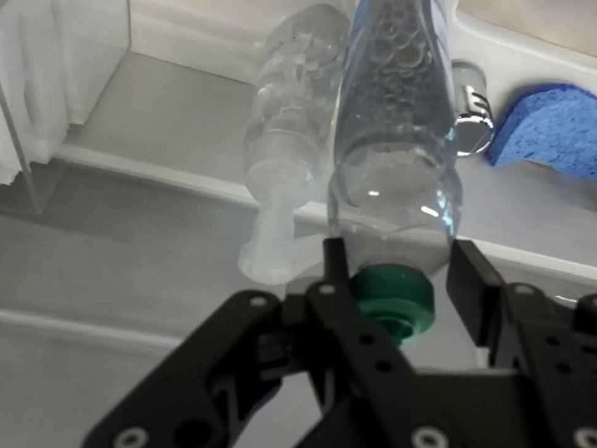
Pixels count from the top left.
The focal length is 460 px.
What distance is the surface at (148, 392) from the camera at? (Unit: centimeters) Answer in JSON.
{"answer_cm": 8.8}
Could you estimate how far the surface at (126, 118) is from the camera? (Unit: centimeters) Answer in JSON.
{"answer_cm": 30.0}
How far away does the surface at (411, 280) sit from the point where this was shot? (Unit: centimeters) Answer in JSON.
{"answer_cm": 15.2}
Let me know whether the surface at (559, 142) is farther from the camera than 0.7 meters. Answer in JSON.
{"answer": false}
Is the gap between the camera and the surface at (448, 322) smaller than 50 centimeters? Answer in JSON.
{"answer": true}
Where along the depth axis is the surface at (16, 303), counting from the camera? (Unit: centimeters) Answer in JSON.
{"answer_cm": 23.2}
